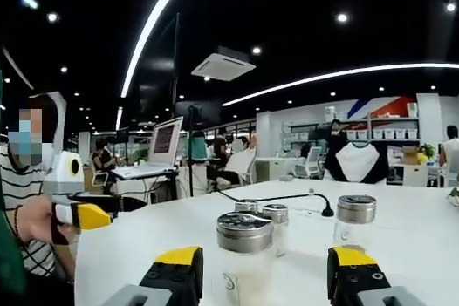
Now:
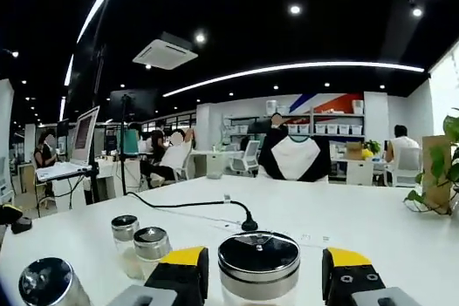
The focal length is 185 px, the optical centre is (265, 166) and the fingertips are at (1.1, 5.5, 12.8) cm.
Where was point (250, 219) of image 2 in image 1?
[329, 207]
